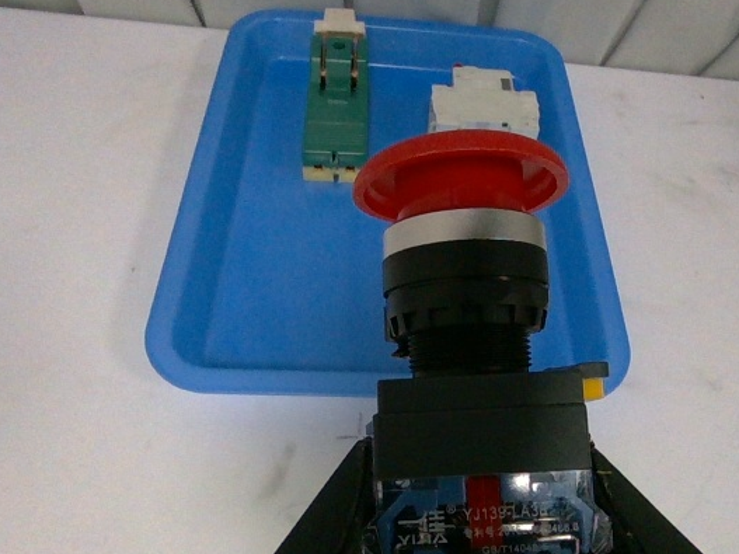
The width of the component is 4.2 cm.
Of the block and the button, the camera is farther from the block.
